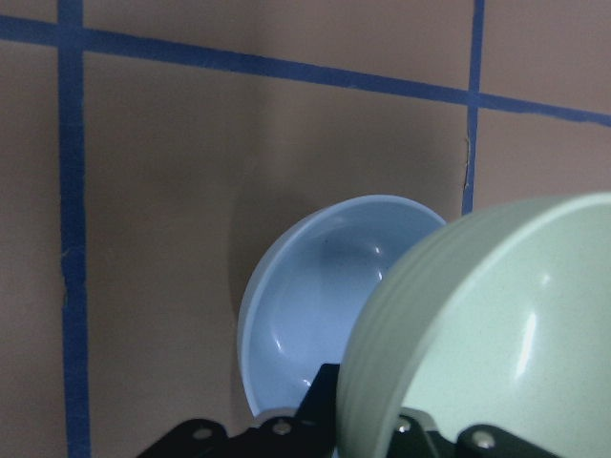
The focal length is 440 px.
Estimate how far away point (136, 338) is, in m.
0.217
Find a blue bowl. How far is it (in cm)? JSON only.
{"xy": [315, 279], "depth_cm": 24.3}
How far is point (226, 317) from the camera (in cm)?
23.6
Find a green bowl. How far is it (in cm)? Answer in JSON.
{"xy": [484, 328], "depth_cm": 14.9}
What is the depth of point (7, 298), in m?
0.191
